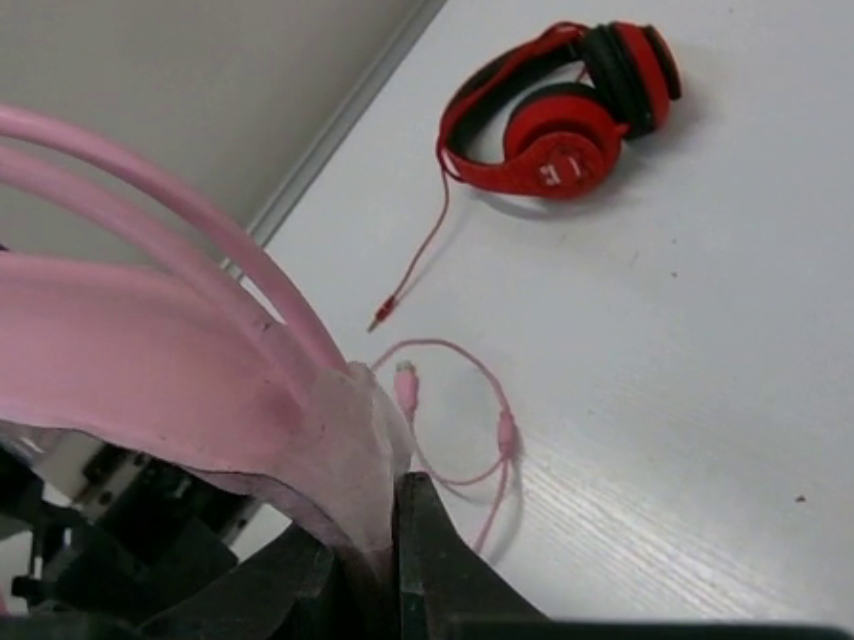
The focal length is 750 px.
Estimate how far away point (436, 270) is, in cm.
64.8
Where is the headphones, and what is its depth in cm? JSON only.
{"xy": [566, 130], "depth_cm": 54.7}
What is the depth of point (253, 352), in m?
0.11
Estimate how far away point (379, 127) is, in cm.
76.7
